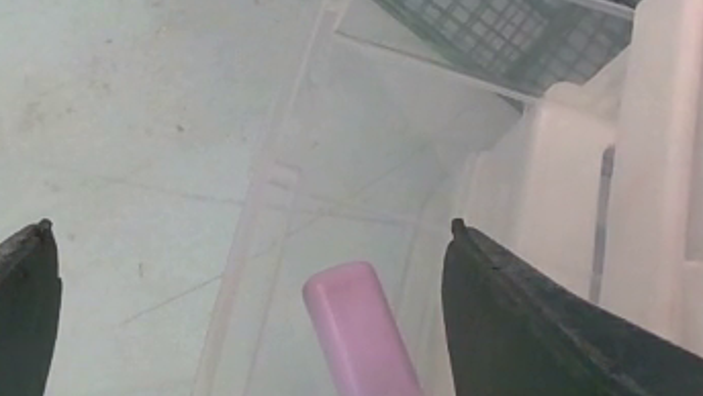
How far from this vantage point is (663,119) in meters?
0.24

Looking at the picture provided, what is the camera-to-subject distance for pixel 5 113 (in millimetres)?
417

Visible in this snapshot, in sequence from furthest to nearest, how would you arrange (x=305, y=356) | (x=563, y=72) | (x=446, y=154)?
(x=446, y=154)
(x=305, y=356)
(x=563, y=72)

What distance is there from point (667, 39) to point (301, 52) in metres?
0.25

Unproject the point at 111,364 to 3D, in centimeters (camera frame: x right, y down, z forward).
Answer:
(-10.8, 7.5, 39.1)

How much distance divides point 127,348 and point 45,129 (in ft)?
0.38

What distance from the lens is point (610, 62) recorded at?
1.007 feet

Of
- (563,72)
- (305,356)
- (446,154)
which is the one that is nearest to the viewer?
(563,72)

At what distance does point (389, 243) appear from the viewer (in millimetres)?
447

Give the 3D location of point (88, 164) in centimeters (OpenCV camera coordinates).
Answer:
(-12.9, -1.6, 42.0)

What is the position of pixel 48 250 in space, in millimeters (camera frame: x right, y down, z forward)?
(-49, 8, 138)

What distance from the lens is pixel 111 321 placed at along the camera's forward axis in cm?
39.8

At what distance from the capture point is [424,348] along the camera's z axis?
42.9cm

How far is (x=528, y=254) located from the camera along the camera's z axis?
1.017 feet

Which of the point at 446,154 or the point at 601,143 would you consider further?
the point at 446,154

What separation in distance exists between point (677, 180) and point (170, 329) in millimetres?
249

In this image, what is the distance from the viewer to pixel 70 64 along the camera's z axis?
1.426 feet

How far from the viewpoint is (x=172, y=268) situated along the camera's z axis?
0.41 meters

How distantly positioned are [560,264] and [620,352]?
21.8 centimetres

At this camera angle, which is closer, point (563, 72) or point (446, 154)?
point (563, 72)

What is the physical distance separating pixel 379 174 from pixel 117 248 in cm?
13.8

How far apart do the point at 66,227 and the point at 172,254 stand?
0.170ft
